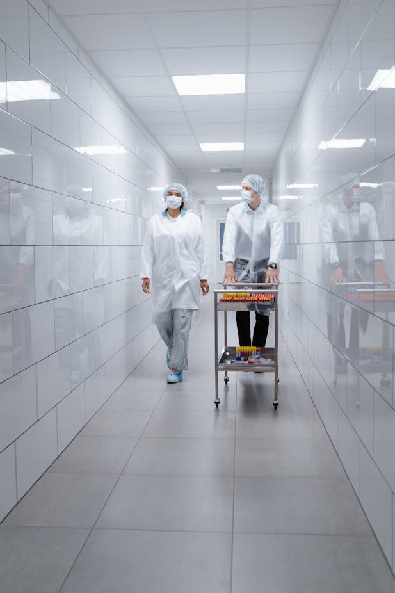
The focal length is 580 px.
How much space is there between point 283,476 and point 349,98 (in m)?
1.63

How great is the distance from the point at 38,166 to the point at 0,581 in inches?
63.1

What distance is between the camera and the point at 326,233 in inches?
121

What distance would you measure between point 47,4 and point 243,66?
1.48 m

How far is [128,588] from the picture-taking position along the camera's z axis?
1.74 meters

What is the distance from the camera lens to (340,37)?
2721 mm

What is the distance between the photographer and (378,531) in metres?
1.98

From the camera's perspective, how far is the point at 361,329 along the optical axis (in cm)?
223

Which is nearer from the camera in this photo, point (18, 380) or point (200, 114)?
point (18, 380)

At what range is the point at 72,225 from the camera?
301cm

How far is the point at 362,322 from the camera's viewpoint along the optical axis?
7.25ft

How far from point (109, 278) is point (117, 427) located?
1089mm

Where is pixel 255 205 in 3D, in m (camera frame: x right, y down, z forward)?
(0.42, -0.65, 4.21)

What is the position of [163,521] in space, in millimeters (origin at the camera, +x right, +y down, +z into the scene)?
(-124, 818, 2144)

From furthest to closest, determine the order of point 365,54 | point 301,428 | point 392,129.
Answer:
point 301,428
point 365,54
point 392,129

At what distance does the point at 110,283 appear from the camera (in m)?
3.92

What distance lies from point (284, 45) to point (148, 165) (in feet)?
8.37

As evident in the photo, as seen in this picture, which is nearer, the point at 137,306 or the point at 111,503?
the point at 111,503

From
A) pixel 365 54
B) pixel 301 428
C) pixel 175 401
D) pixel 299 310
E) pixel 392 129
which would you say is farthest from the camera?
pixel 299 310

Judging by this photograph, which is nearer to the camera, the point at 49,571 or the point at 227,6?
the point at 49,571

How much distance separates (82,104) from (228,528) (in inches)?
93.8

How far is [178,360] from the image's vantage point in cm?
426

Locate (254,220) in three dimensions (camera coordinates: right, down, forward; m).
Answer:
(0.41, -0.55, 4.22)
